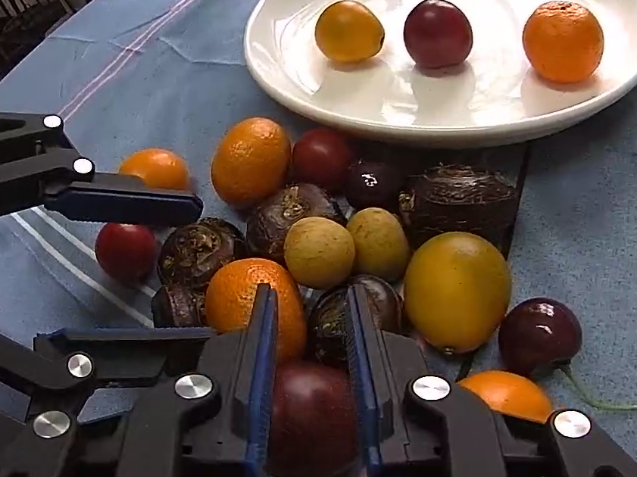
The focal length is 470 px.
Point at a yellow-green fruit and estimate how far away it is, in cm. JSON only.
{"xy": [457, 279], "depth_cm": 14.4}
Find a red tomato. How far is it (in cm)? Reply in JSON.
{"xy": [124, 247], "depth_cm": 20.3}
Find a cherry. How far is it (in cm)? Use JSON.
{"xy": [541, 329], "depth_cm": 12.9}
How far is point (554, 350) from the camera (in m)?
0.126
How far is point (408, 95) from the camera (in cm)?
24.6
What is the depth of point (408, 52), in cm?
25.2
